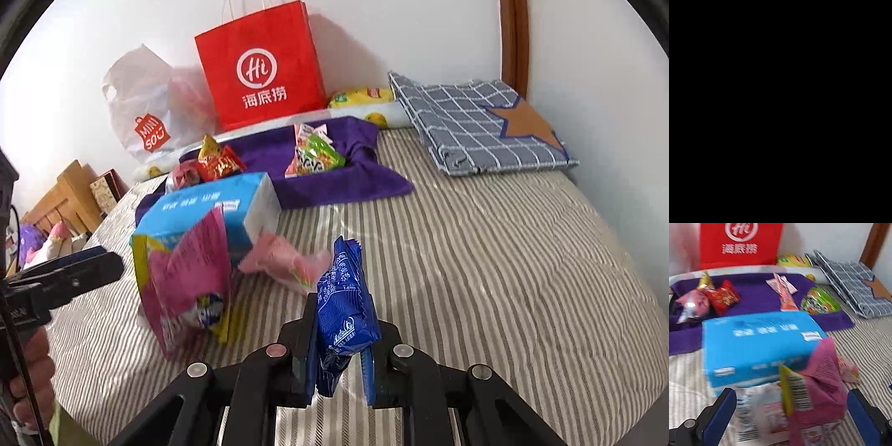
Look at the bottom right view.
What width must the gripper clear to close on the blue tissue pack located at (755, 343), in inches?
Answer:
Approximately 4 inches
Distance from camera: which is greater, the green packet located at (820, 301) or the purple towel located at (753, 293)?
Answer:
The purple towel
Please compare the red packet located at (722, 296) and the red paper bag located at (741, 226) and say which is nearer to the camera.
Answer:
The red packet
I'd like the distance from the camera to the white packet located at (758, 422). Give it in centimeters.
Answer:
Approximately 15 centimeters
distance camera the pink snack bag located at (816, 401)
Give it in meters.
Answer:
Approximately 0.14 meters
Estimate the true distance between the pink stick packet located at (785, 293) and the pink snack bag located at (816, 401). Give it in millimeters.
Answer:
Approximately 264 millimeters
